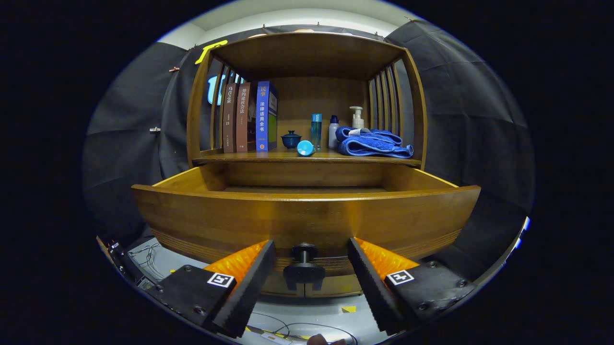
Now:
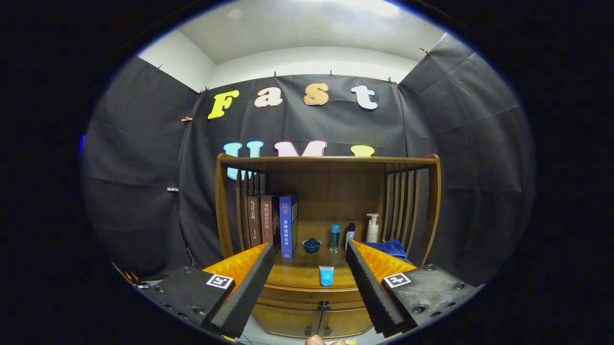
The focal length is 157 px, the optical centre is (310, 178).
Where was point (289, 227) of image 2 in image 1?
[265, 113]
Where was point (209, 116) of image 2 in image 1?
[196, 62]
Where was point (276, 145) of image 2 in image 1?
hidden
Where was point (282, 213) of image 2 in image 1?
[259, 97]
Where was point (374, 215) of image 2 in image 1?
[358, 108]
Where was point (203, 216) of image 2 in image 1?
[184, 151]
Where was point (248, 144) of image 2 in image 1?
hidden
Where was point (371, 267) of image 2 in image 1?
on the gripper
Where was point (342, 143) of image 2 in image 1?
hidden
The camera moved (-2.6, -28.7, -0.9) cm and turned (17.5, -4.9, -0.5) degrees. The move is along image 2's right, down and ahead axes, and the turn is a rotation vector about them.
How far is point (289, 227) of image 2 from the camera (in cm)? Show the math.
Match in image 1: (265, 113)
Lens distortion: too large to triangulate
Depth ≈ 50.2 cm
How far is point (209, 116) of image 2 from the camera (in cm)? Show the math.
Match in image 1: (196, 62)
Lens distortion: too large to triangulate
Depth ≈ 103.2 cm
